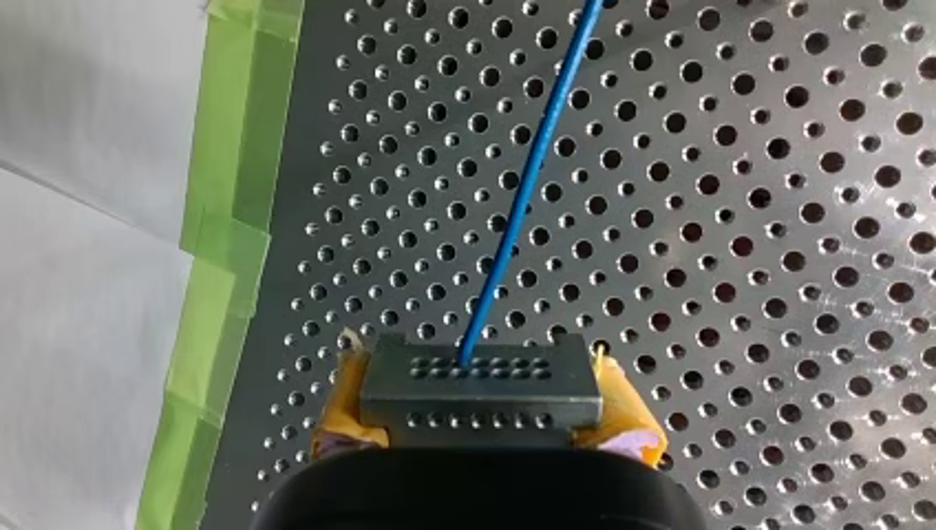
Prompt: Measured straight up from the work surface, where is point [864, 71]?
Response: 0 mm

